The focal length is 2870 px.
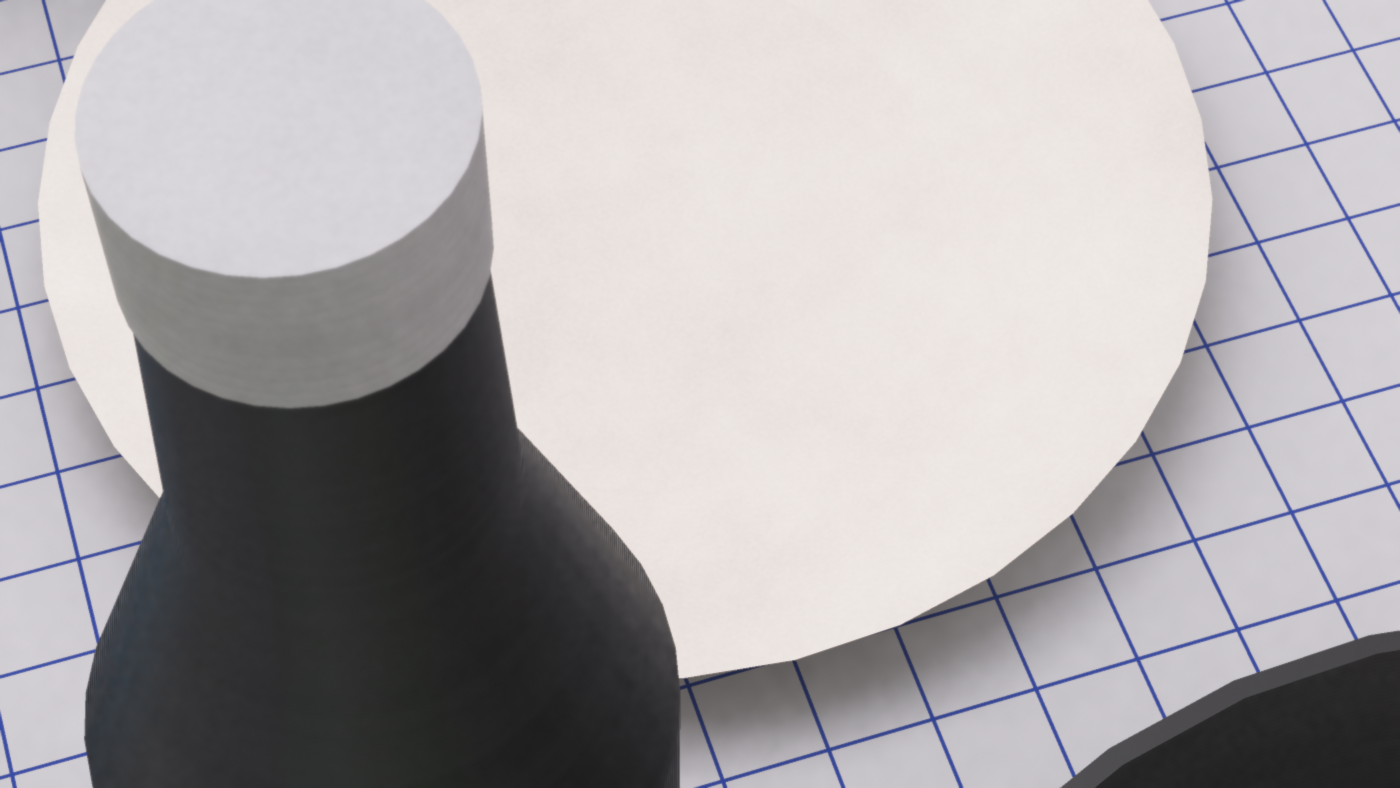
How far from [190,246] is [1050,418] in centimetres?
26.7

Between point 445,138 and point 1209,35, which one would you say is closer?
point 445,138

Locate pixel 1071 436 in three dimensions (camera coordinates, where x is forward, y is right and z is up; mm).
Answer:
(451, 58, -7)

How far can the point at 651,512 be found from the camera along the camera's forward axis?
0.455m

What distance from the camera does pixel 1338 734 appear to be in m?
0.402

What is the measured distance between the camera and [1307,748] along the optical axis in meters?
0.402

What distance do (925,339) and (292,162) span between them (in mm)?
275

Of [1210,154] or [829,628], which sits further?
[1210,154]

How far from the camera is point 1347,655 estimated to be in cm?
39.8

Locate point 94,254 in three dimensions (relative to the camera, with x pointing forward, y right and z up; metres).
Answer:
(0.469, -0.099, 0.023)

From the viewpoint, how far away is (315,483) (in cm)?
22.7

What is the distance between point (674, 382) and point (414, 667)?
0.730 feet

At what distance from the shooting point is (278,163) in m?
0.209

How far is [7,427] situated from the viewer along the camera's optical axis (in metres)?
0.470

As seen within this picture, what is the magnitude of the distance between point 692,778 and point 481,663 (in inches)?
7.31

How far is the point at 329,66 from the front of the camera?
21.4cm

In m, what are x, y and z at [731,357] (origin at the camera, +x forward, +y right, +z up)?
(0.474, 0.005, 0.006)

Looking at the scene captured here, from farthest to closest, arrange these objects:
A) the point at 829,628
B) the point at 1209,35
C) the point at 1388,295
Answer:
the point at 1209,35, the point at 1388,295, the point at 829,628

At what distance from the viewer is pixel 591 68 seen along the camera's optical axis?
508mm

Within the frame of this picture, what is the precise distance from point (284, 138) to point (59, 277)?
26.4 centimetres

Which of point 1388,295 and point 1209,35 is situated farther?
point 1209,35

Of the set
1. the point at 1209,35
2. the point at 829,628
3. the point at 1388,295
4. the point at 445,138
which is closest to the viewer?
the point at 445,138

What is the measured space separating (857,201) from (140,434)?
0.422ft
